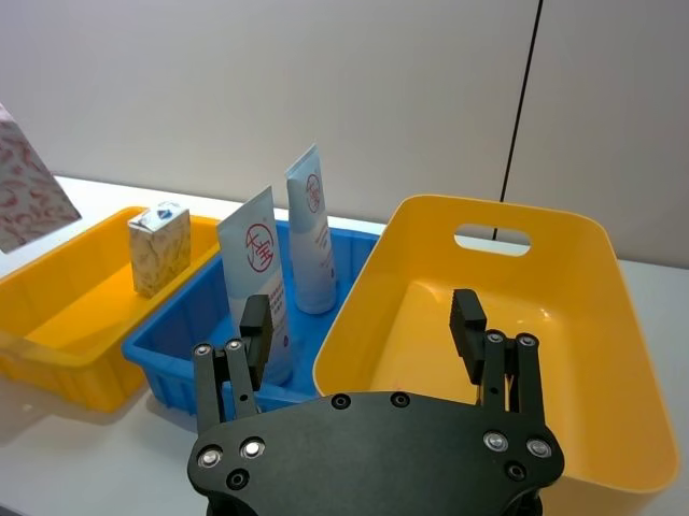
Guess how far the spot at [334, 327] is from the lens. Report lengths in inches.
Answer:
Roughly 11.0in from the viewpoint.
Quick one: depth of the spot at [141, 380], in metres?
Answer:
I'd estimate 0.387m.
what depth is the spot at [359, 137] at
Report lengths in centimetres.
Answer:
Somewhere near 59.0cm.
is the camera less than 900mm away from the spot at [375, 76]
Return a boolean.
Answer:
true
